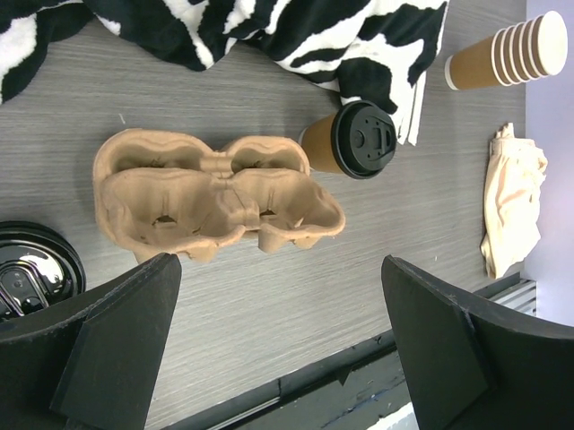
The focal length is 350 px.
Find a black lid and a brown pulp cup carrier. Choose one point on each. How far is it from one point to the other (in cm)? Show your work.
Black lid: pixel (363, 134), depth: about 38.5 cm
Brown pulp cup carrier: pixel (172, 194), depth: about 31.3 cm
Offset across the image: about 19.8 cm
Depth offset = 38.5 - 31.3 = 7.2 cm
Total distance = sqrt(offset across the image^2 + depth offset^2) = sqrt(19.8^2 + 7.2^2) = 21.1 cm
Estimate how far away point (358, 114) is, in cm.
37.7
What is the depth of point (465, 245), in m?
0.695
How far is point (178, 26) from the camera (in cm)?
31.5
